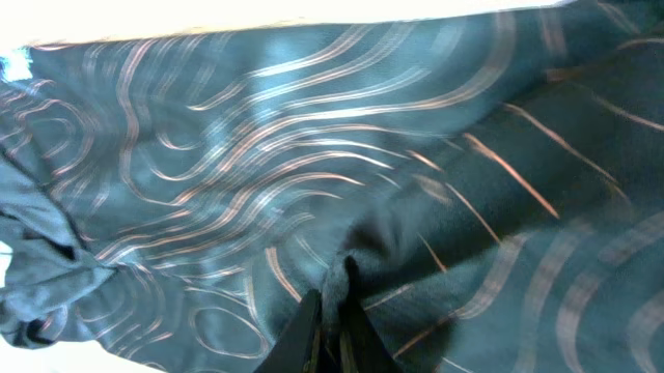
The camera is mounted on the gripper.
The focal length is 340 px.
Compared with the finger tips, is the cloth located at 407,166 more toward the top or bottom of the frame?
top
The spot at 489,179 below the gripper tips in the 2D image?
no
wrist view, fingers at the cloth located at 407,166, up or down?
up
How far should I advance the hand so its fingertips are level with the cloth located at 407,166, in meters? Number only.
0.042
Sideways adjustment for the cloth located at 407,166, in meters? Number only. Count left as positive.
-0.028
